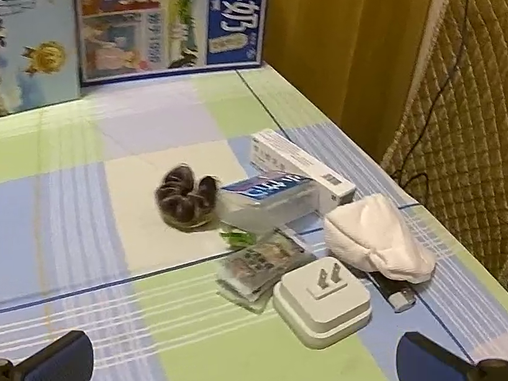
Should the white cloth at pixel (366, 234) be moved right or left so that it lands in the horizontal middle of the photo? Left.
As the camera sees it, how much left or right, up or down, and forward or back does the white cloth at pixel (366, 234) need to travel to get to the white plug adapter at pixel (325, 304)? Report lengths in centimetres. 4.1 cm to the left, then 5.2 cm down, then 3.8 cm back.
I need to know whether the white plug adapter is narrow enough for fingers that open to 4 cm. Is it? Yes or no? No.
With the gripper camera view in mind, would the white cloth at pixel (366, 234) be narrower than 20 cm? Yes or no? Yes.
